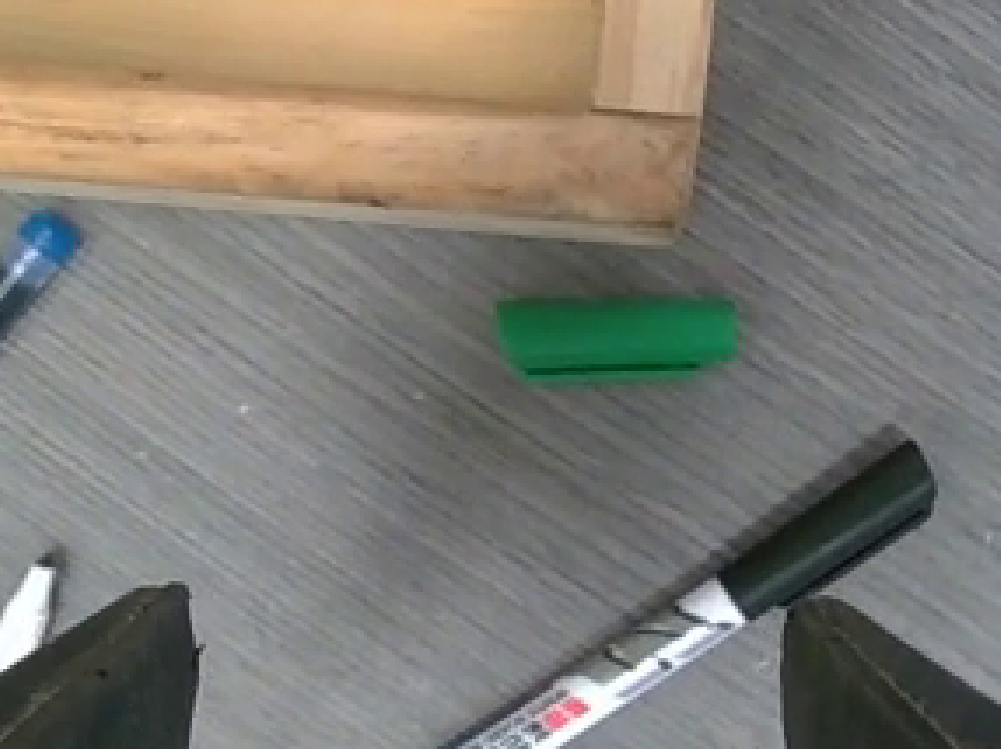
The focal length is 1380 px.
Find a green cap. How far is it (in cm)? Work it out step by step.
Pixel: (565, 341)
Edge pixels: (502, 341), (736, 341)
Size in pixels = 736 - 502 = 234 px
Actual size: about 4.1 cm
Distance from the camera = focal length * actual size / size in pixels = 1380 * 4.1 / 234 = 24.2 cm
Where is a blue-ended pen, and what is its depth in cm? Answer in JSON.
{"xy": [43, 246], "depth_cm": 24.8}
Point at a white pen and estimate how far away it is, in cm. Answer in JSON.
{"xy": [26, 614], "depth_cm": 25.6}
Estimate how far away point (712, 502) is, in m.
0.251
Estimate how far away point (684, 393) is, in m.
0.249
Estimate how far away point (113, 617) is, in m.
0.131
